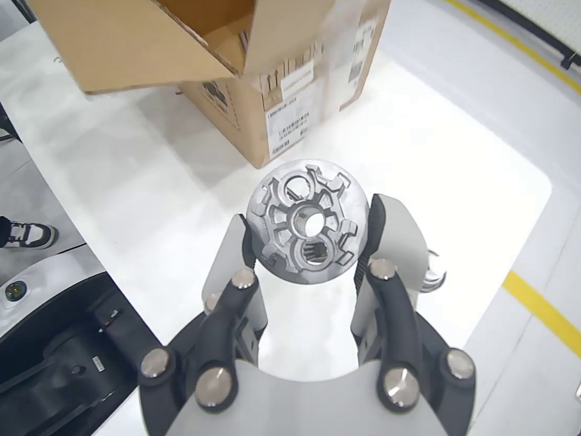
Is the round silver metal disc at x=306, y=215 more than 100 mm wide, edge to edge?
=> no
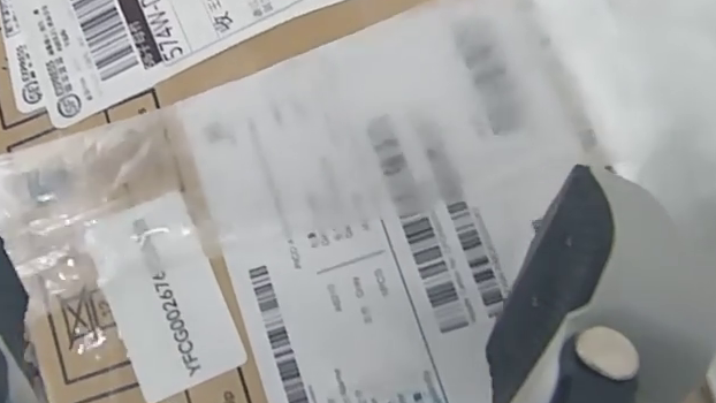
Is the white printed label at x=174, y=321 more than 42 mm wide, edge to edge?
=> no
